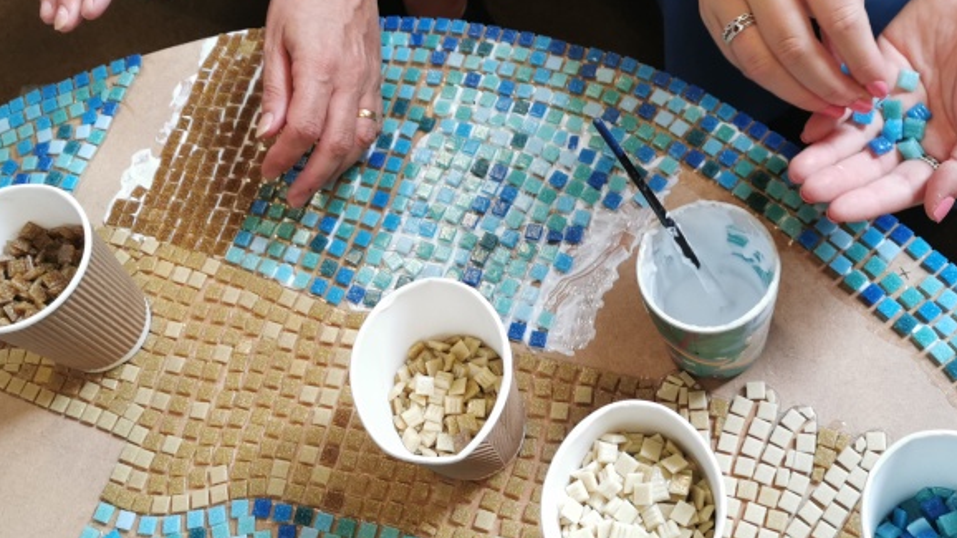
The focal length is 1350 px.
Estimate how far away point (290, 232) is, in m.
0.72
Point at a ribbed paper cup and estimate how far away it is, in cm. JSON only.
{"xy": [73, 312], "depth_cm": 63.6}
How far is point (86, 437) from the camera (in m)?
0.68
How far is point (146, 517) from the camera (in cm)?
65.2
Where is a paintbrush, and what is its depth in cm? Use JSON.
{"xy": [646, 191], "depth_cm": 62.3}
